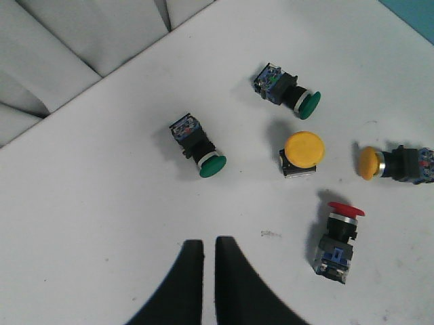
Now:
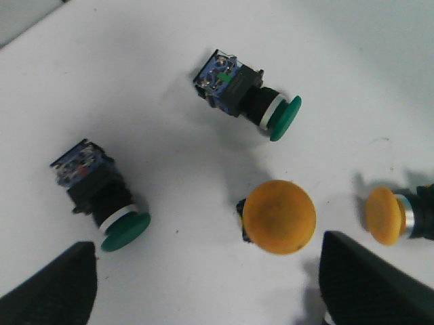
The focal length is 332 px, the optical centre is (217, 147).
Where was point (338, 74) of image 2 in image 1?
[345, 80]
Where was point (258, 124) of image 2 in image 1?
[292, 109]
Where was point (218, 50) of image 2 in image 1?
[269, 63]
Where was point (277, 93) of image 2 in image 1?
[305, 90]
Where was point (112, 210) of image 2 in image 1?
[205, 153]
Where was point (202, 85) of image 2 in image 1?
[259, 84]
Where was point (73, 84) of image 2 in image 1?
[178, 83]
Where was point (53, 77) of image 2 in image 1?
[166, 78]
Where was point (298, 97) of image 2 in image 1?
[318, 92]
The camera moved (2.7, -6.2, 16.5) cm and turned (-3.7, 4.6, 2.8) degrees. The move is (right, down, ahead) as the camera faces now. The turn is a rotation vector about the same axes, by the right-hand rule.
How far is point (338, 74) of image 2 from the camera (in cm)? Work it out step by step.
Same point in image 1: (345, 80)
Lens distortion: small
Without the rotation = (345, 80) rotated by (3.7, -4.6, -2.8) degrees = (313, 54)
Shift in x = 313 − 338 = -25 px
Pixels from centre = 313 − 217 = 96 px
Depth = (focal length × move right − pixels from centre × move ahead) ÷ shift = (332 × 2.7 − 96 × 16.5) ÷ (-25) = (896.4 − 1584) ÷ (-25) = -687.6 ÷ (-25) = 27.5 cm
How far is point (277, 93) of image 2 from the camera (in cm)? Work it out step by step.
Same point in image 1: (305, 90)
Lens distortion: small
Without the rotation = (305, 90) rotated by (3.7, -4.6, -2.8) degrees = (275, 65)
Shift in y = 65 − 93 = -28 px
Pixels from centre = 65 − 147 = -82 px
Depth = (focal length × move down − pixels from centre × move ahead) ÷ shift = (332 × (-6.2) − (-82) × 16.5) ÷ (-28) = (-2058.4 − (-1353)) ÷ (-28) = -705.4 ÷ (-28) = 25.2 cm
